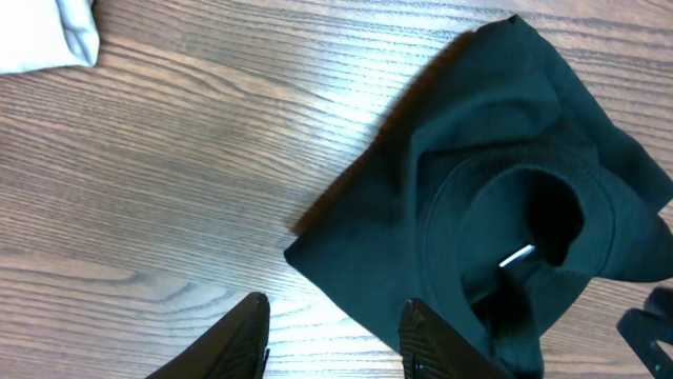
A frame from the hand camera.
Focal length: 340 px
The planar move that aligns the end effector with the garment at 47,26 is fifteen centimetres left and seven centimetres up.
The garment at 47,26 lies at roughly eighteen centimetres from the camera.
